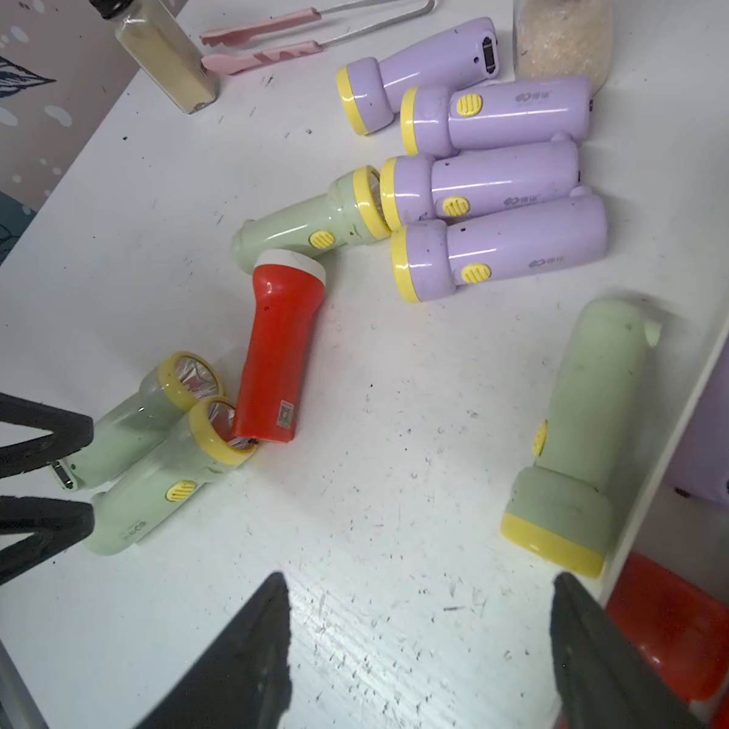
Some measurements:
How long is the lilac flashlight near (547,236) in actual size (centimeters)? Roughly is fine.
Approximately 12 cm.

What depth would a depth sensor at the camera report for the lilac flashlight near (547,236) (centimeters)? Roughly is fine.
Approximately 23 cm.

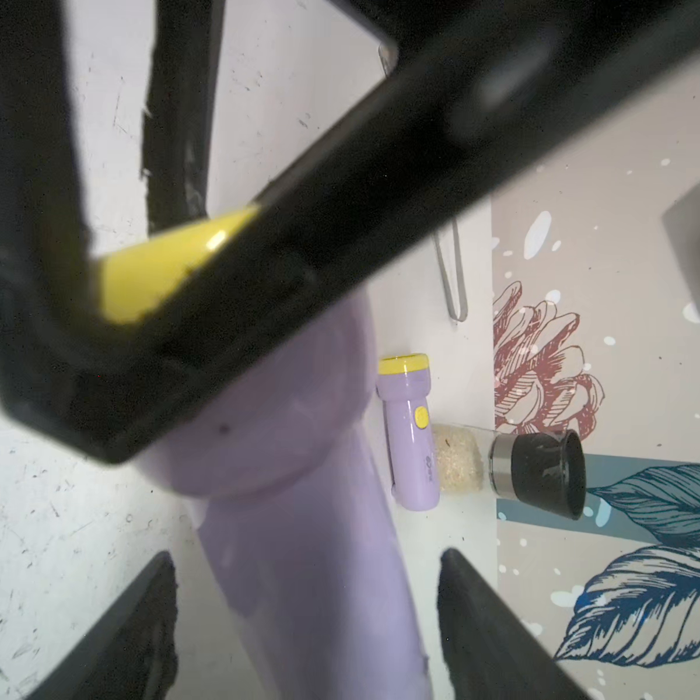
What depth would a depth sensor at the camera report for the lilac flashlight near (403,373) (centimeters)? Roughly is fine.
Approximately 31 cm.

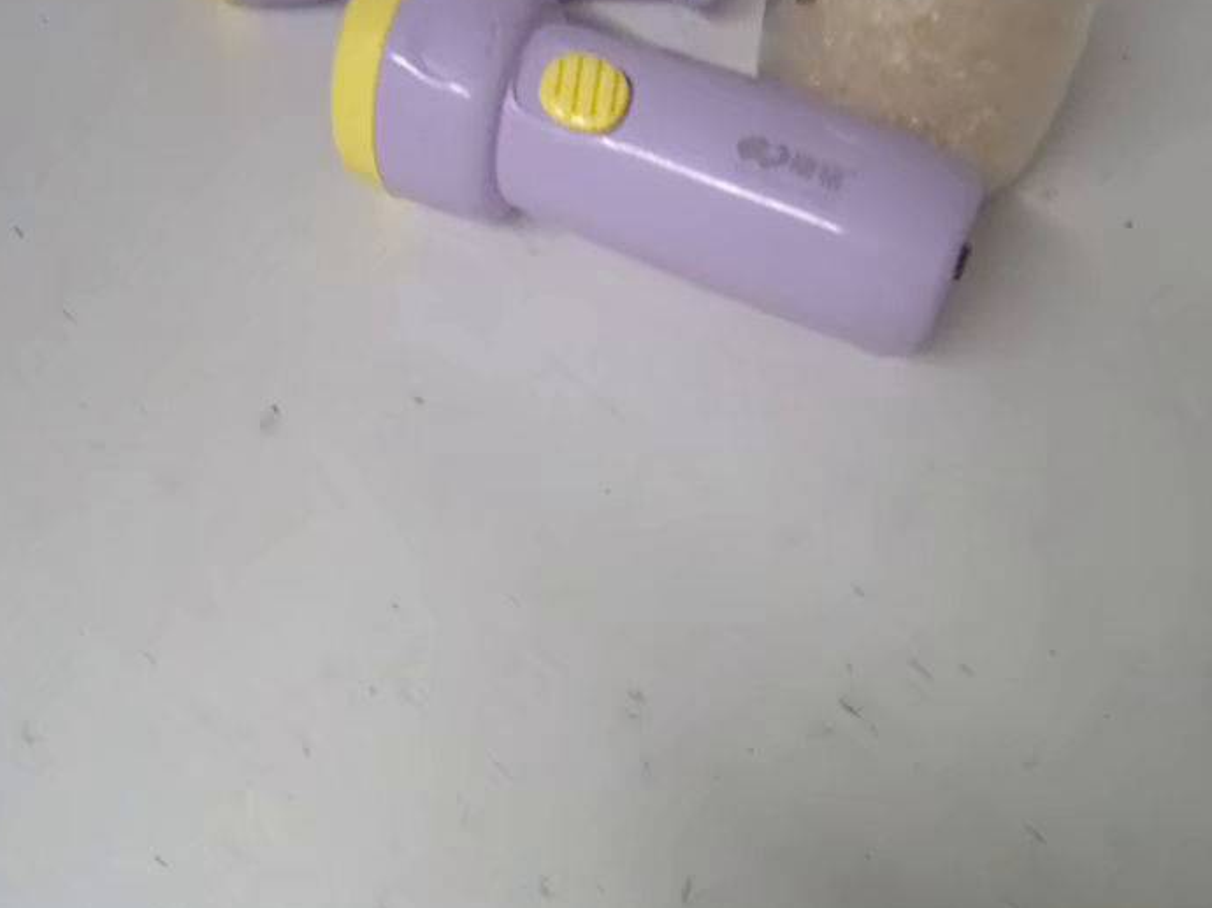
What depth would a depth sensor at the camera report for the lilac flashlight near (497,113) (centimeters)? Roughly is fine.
Approximately 22 cm.

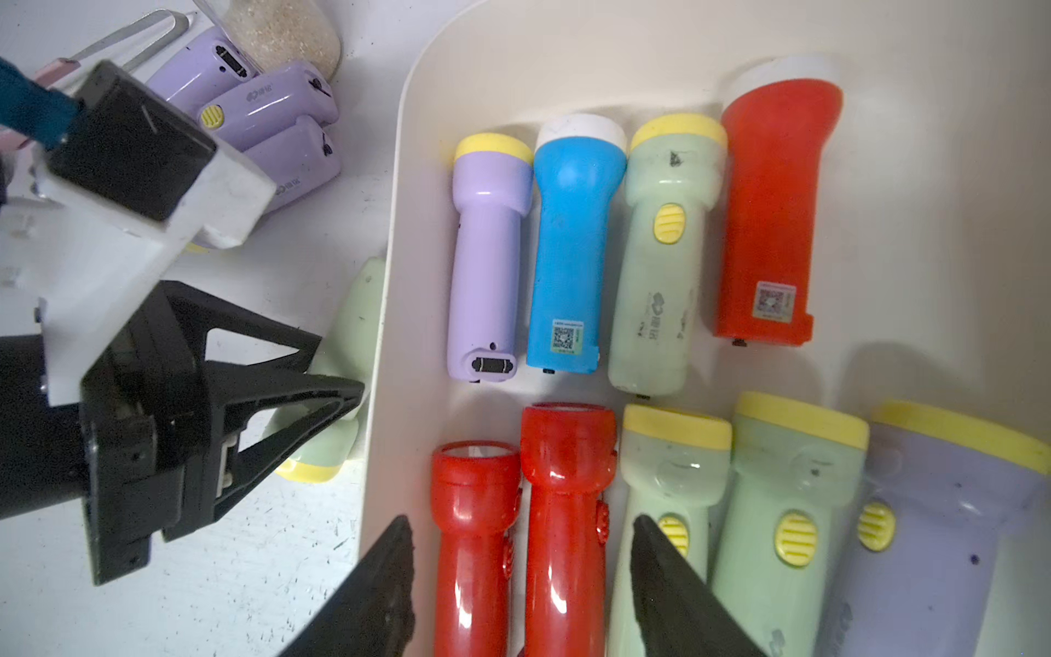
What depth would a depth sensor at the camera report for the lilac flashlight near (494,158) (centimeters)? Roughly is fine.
Approximately 19 cm.

